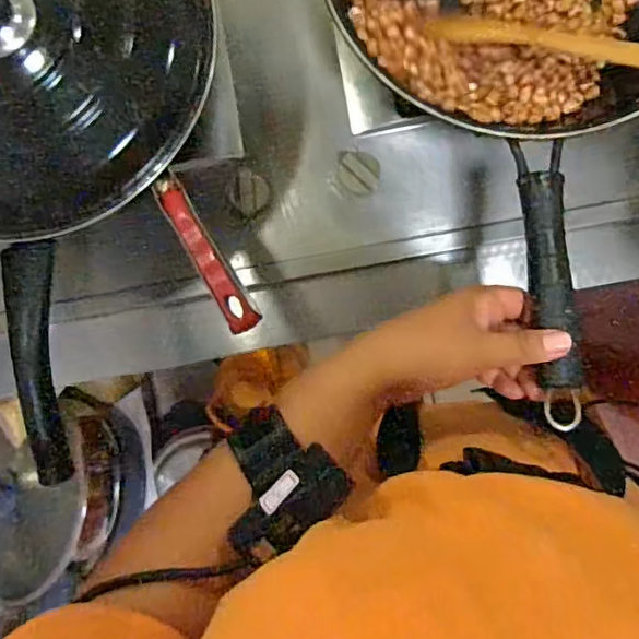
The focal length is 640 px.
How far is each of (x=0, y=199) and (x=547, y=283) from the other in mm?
410

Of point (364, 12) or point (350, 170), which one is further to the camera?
point (350, 170)

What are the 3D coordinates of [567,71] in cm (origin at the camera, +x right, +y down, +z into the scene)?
(20.4, -20.5, 50.5)

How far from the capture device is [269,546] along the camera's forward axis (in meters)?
0.344

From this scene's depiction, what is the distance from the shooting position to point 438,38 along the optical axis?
18.96 inches

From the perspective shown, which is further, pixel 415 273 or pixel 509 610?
pixel 415 273

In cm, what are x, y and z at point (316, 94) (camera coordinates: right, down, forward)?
(-0.2, -22.4, 61.0)

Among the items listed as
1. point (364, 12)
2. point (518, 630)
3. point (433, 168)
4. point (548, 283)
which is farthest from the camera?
point (433, 168)

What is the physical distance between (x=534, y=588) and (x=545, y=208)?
247 mm

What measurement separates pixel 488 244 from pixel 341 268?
0.143m

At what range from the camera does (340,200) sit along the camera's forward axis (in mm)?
613

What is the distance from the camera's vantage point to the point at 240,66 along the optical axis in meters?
0.616

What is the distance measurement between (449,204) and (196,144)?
0.249 metres

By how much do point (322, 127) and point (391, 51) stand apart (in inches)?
5.80

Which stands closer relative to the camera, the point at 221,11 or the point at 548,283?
the point at 548,283

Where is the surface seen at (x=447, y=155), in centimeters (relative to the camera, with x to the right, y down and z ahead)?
(12.2, -15.7, 58.9)

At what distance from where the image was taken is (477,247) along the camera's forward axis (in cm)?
60.7

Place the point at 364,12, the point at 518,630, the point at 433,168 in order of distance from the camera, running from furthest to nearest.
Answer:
the point at 433,168 → the point at 364,12 → the point at 518,630

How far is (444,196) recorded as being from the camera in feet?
1.975

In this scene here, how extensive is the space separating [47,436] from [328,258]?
0.297m

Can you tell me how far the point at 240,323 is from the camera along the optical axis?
0.471 metres

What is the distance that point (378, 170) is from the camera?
60.3 cm

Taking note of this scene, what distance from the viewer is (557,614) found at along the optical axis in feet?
0.907
